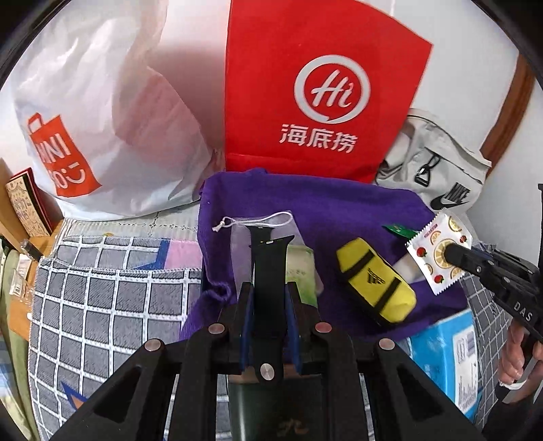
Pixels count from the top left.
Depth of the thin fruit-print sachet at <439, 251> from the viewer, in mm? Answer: 143 millimetres, roughly.
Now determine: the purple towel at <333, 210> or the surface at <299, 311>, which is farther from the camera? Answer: The purple towel at <333, 210> is the farther one.
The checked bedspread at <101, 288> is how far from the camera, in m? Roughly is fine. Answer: 0.17 metres or so.
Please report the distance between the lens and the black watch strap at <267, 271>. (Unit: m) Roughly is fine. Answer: 0.12 metres, roughly.
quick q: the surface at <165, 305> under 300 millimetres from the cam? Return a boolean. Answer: true
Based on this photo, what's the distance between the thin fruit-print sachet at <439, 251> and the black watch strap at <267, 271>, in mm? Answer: Around 159 millimetres.
